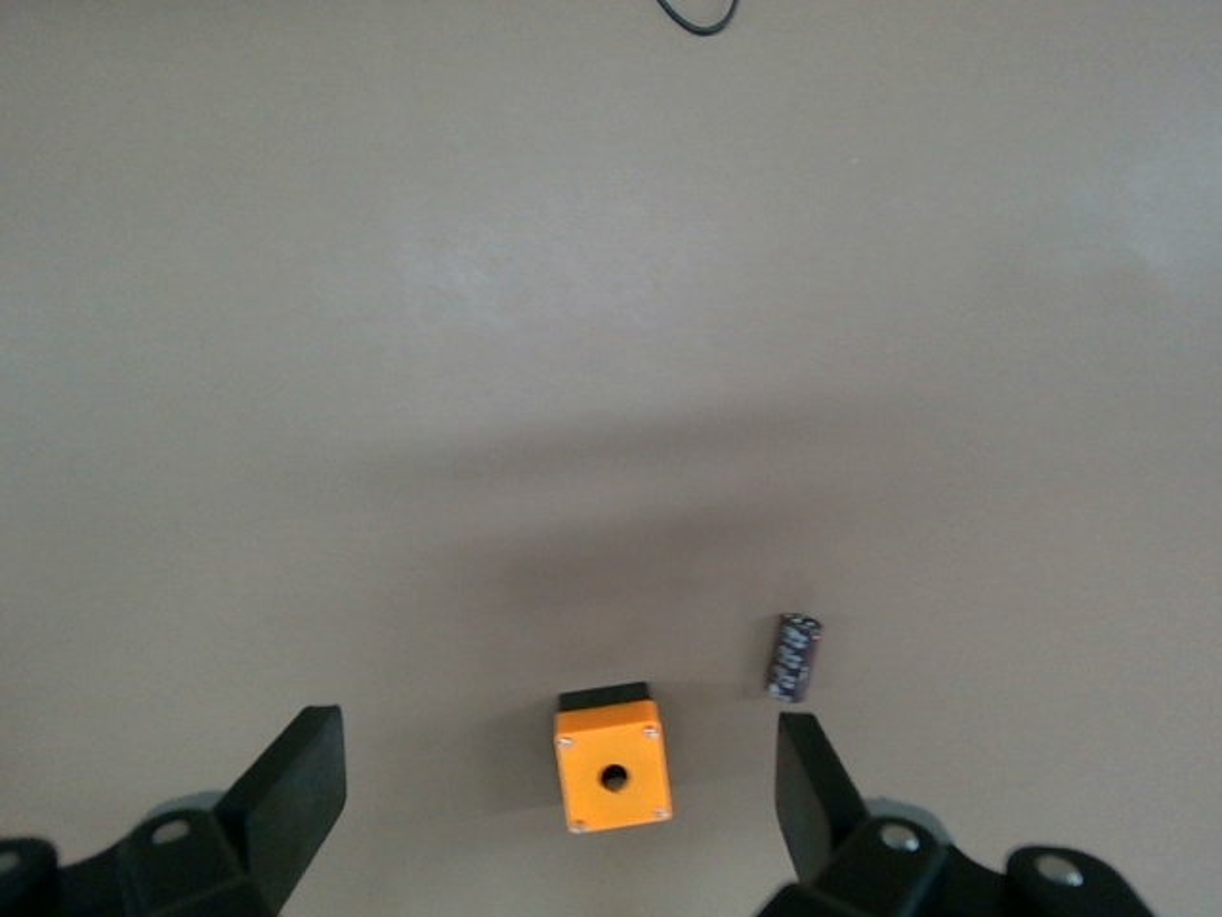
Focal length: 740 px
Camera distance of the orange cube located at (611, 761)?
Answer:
52.1cm
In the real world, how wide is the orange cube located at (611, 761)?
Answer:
7.6cm
